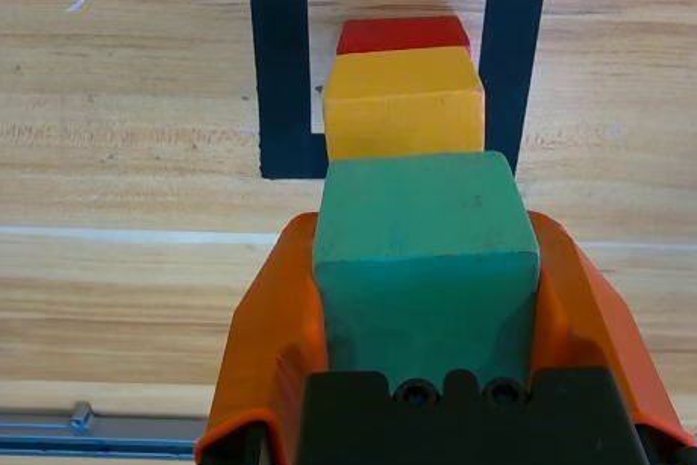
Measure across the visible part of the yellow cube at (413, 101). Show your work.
Physical span: about 3.8 cm
Edges: (325, 108), (483, 97)
Apparent span = sqrt((483 - 325)^2 + (108 - 97)^2) = 158 px
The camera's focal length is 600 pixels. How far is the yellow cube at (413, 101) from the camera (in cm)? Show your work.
Depth = focal length * physical span / apparent span = 600 * 3.8 / 158 = 14.4 cm
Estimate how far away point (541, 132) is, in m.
0.23
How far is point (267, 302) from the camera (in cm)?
10.8
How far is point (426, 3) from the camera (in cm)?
20.8
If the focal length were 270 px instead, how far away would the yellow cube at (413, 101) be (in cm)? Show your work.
Depth = focal length * physical span / apparent span = 270 * 3.8 / 158 = 6.5 cm
